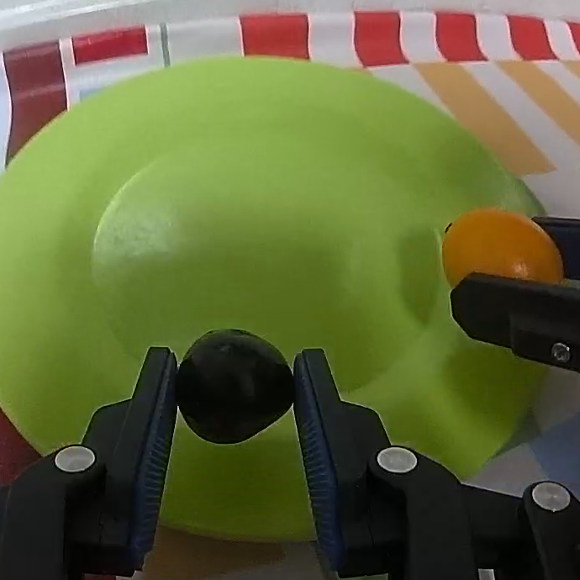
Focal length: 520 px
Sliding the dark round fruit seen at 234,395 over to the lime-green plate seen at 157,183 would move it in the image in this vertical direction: up.
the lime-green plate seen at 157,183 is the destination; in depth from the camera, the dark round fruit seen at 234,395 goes farther
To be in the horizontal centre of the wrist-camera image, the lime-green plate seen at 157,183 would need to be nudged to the right.
